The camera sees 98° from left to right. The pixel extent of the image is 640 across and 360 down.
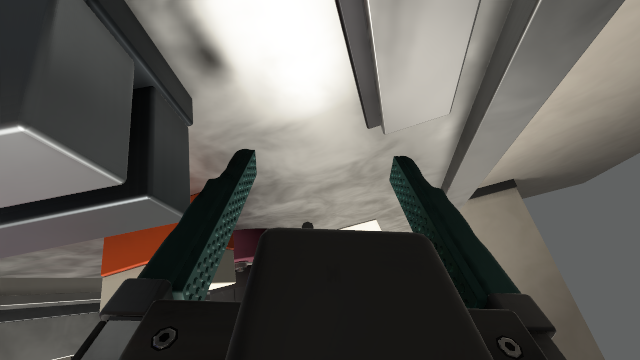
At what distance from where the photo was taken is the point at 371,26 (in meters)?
0.121

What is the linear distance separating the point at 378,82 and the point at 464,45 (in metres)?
0.046

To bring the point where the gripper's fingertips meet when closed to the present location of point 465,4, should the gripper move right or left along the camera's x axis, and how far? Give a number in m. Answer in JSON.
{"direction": "right", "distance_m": 0.060}

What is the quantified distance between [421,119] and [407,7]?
97mm

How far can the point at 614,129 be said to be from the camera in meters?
2.921

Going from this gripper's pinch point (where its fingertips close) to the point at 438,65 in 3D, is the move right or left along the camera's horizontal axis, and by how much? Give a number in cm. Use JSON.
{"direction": "right", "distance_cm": 6.2}

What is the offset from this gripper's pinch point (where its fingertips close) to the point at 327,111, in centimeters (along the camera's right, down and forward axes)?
(0.3, -4.1, 3.5)

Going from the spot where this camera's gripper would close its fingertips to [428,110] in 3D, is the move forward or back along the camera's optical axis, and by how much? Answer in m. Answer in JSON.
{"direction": "forward", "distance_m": 0.024}

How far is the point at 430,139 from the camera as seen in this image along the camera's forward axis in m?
0.281

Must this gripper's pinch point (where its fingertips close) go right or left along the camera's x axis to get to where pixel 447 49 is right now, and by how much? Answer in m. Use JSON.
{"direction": "right", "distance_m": 0.063}

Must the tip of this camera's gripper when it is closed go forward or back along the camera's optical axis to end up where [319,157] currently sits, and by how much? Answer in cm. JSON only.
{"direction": "forward", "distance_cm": 9.9}

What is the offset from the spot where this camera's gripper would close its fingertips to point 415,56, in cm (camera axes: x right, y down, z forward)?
(4.6, -5.4, -2.5)

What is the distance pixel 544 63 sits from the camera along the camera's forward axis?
17.4 centimetres

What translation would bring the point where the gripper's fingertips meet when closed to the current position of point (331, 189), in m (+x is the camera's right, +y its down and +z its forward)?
(0.012, 0.021, 0.186)

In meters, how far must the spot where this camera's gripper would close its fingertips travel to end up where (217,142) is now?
0.092

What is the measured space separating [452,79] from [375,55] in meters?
0.060

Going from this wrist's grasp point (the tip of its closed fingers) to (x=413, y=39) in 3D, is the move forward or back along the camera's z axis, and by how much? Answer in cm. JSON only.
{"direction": "back", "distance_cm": 3.6}

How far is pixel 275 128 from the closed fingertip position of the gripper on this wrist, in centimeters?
6.2

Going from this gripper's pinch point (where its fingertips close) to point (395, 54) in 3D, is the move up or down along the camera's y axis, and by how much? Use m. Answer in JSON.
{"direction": "up", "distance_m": 0.053}

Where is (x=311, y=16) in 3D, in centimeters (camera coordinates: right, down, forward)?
(-0.4, -7.8, 13.3)
